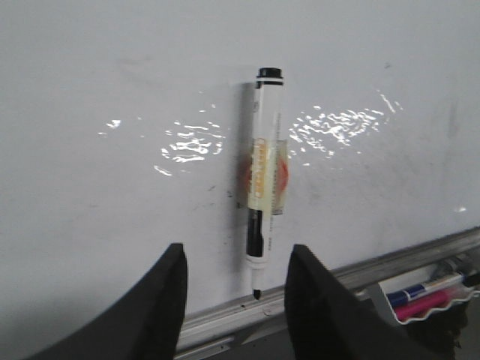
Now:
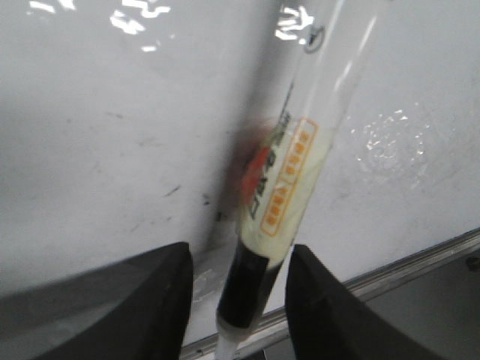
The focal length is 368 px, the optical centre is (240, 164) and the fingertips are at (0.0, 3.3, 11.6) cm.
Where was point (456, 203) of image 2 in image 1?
[420, 207]
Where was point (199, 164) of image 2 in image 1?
[222, 173]
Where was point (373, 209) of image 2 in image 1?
[344, 207]
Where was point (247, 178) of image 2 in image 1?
[246, 175]
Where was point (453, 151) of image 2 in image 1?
[394, 166]
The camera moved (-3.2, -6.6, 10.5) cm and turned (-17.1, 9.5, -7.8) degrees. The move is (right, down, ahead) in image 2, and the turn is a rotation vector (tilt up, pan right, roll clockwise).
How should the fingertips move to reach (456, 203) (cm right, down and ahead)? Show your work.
Same point in image 1: (420, 207)
Lens distortion: small
With the camera's turn undone = (420, 207) rotated by (17.1, -9.5, 7.8) degrees = (350, 116)
Disparity in x = 350 - 456 = -106 px
Pixels from centre = 350 - 240 = 110 px
Depth = (focal length * move right - pixels from centre * move ahead) / disparity = (368 * (-3.2) - 110 * 10.5) / (-106) = (-1177.6 - 1155) / (-106) = -2332.6 / (-106) = 22.0 cm
Right of the camera ~ 12.7 cm
Down from the camera ~ 2.3 cm
From the fingertips = (right, down, depth) - fingertips = (12.7, 2.3, 22.0) - (0.0, 3.3, 11.6) = (12.7, -1.0, 10.4) cm
Between the fingers? no
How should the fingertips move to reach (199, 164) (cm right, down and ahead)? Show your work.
Same point in image 1: (222, 173)
Lens distortion: small
With the camera's turn undone = (222, 173) rotated by (17.1, -9.5, 7.8) degrees = (164, 52)
Disparity in y = 52 - 164 = -112 px
Pixels from centre = 52 - 164 = -112 px
Depth = (focal length * move down - pixels from centre * move ahead) / disparity = (368 * (-6.6) - (-112) * 10.5) / (-112) = (-2428.8 - (-1176)) / (-112) = -1252.8 / (-112) = 11.2 cm
Right of the camera = (x - centre x) * depth / focal length = (199 - 240) * 11.2 / 368 = -1.2 cm
Down from the camera = (y - centre y) * depth / focal length = (164 - 164) * 11.2 / 368 = 0.0 cm
From the fingertips = (right, down, depth) - fingertips = (-1.2, 0.0, 11.2) - (0.0, 3.3, 11.6) = (-1.2, -3.3, -0.4) cm
Between the fingers? no
